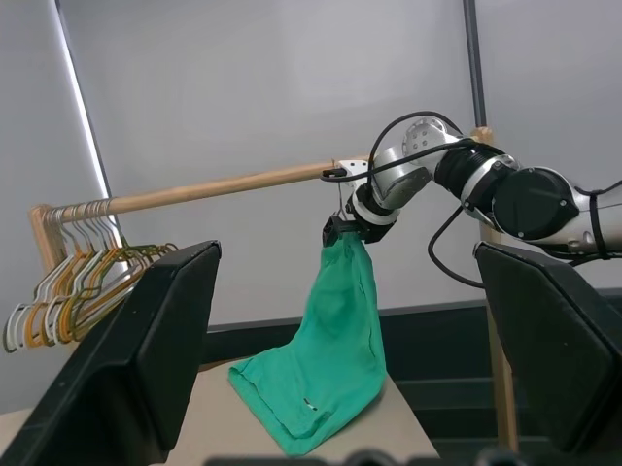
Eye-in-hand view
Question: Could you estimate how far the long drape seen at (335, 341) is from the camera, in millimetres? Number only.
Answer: 600

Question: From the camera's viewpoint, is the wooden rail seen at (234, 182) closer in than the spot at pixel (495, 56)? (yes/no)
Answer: yes

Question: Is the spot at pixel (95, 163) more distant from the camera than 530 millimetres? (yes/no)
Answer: yes

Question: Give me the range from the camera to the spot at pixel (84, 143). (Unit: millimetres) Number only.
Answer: 1085

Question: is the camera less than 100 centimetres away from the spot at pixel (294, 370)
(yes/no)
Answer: yes

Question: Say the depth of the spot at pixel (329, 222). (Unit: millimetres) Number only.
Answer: 553

